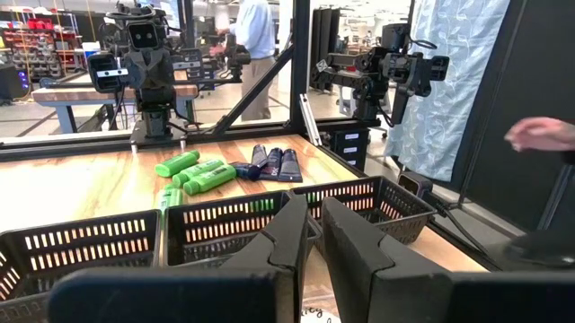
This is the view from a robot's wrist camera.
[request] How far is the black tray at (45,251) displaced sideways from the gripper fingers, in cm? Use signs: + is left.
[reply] 31.2
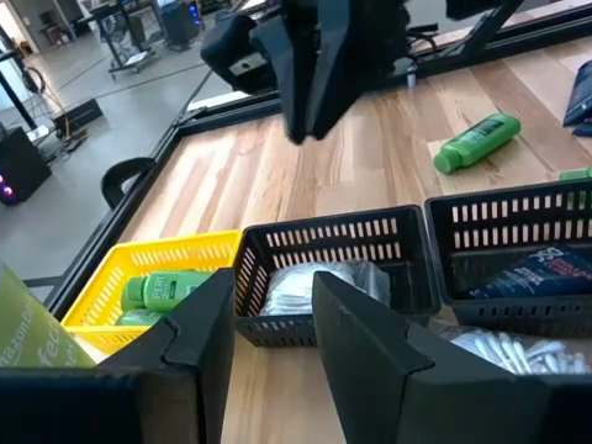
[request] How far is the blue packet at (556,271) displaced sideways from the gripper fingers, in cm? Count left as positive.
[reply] -21.0
